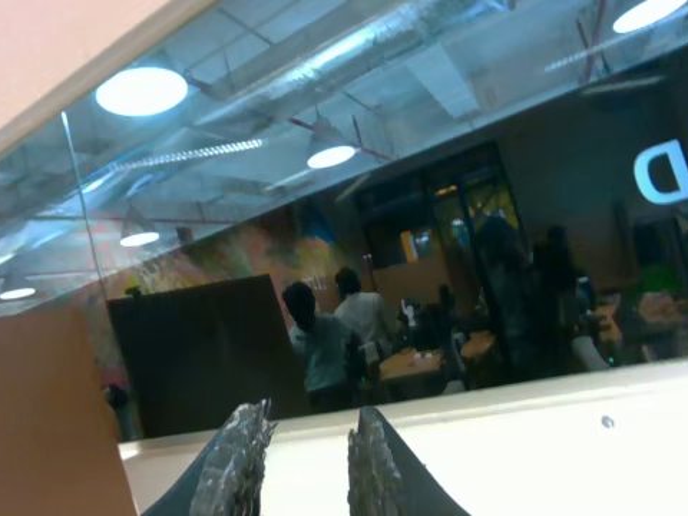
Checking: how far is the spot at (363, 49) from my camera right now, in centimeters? 108.6 cm
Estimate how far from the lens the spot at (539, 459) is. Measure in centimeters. 74.2 cm
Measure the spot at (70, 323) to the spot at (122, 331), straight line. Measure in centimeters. 13.8 cm
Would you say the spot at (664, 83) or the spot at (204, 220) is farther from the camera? the spot at (204, 220)
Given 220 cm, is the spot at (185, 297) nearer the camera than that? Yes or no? yes
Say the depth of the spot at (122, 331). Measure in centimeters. 119.7 cm
